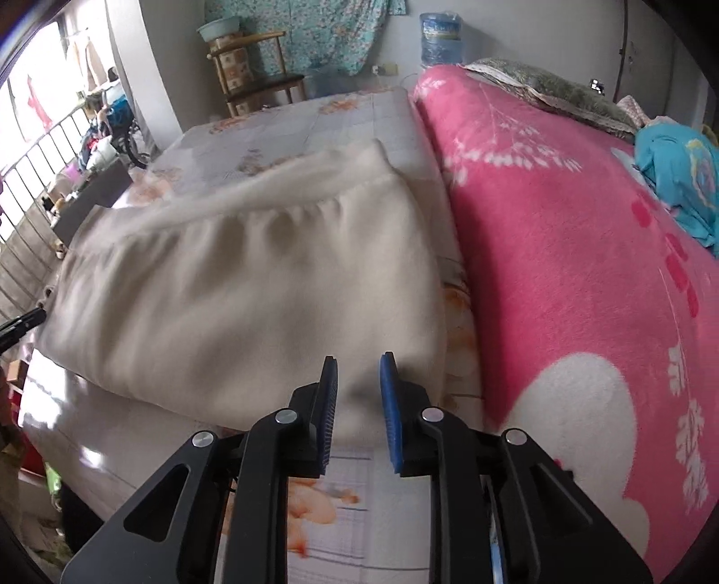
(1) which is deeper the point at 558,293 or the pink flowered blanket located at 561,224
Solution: I'd go with the pink flowered blanket located at 561,224.
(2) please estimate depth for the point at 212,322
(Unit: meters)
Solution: Depth: 0.153 m.
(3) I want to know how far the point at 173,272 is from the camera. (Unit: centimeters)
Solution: It's 17.5 cm away.
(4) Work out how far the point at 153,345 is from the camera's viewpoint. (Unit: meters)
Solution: The depth is 0.147 m.
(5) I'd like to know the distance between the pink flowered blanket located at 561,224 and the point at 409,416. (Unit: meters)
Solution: Around 0.196 m, point to point.
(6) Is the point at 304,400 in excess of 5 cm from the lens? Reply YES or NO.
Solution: YES
